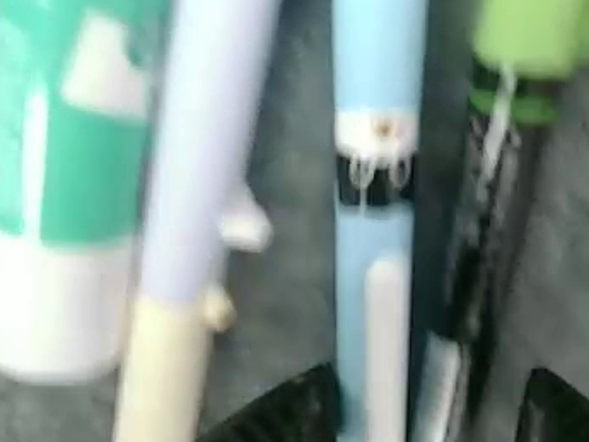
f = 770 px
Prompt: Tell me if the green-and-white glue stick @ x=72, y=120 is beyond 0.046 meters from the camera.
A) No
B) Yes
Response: B

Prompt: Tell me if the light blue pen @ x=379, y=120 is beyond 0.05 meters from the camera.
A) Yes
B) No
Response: A

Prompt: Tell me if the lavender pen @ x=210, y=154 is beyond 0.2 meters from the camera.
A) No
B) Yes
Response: A

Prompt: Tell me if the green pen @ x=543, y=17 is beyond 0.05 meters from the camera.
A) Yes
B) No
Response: A

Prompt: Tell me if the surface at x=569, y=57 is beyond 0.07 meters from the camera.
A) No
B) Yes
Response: B

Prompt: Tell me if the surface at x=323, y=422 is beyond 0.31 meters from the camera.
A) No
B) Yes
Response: A

